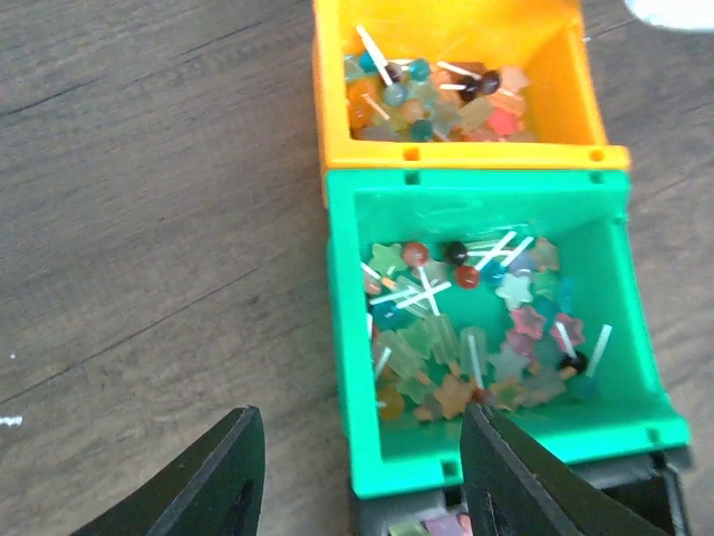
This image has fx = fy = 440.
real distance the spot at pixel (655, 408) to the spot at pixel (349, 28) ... 0.25 meters
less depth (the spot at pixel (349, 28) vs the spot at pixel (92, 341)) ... the spot at pixel (92, 341)
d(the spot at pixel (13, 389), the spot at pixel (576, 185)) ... 0.28 meters
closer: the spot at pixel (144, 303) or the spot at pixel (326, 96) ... the spot at pixel (326, 96)
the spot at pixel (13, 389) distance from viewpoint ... 0.20 meters
